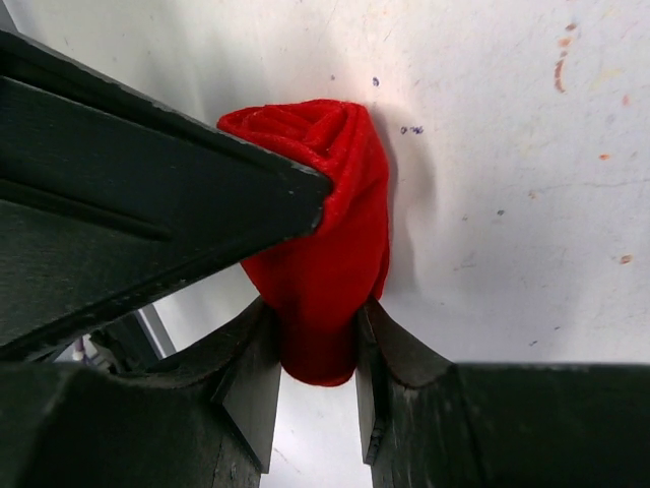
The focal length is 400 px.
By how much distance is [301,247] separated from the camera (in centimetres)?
10.7

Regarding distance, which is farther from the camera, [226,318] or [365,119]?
[226,318]

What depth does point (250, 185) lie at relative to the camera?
83mm

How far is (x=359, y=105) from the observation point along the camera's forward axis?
0.11m

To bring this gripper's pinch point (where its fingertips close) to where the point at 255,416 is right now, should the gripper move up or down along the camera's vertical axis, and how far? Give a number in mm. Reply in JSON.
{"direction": "down", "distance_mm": 21}

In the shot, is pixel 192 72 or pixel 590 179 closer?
pixel 590 179

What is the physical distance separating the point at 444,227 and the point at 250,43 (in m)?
0.08

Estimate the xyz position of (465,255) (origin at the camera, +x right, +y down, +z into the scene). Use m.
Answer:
(0.040, 0.004, 0.121)

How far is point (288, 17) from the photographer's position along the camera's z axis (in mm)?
110

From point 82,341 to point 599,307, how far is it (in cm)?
41.5

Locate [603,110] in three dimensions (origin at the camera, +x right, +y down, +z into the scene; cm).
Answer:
(5.8, -2.8, 8.5)

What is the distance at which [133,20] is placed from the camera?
138mm

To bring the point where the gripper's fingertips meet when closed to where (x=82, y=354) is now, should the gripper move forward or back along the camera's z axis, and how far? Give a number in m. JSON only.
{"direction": "forward", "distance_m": 0.232}

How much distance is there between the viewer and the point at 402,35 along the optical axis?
0.10m

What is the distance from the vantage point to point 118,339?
29.7 centimetres

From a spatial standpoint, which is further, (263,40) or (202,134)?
(263,40)

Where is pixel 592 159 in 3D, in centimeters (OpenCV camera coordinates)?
(6.0, -1.9, 9.1)

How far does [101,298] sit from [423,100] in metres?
0.09

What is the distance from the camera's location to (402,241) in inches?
5.13

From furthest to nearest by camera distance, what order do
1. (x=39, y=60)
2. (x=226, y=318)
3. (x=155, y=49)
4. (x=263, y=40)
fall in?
1. (x=226, y=318)
2. (x=155, y=49)
3. (x=263, y=40)
4. (x=39, y=60)

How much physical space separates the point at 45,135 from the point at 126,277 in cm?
2.9

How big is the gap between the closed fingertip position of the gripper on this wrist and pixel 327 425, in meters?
0.11

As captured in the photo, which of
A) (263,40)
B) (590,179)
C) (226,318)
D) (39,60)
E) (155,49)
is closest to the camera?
(39,60)

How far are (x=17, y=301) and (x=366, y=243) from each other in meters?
0.08

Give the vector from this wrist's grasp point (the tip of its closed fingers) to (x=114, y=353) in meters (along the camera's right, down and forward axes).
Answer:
(-0.169, 0.070, 0.166)

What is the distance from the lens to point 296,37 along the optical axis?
0.366 feet

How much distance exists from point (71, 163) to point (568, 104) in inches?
4.03
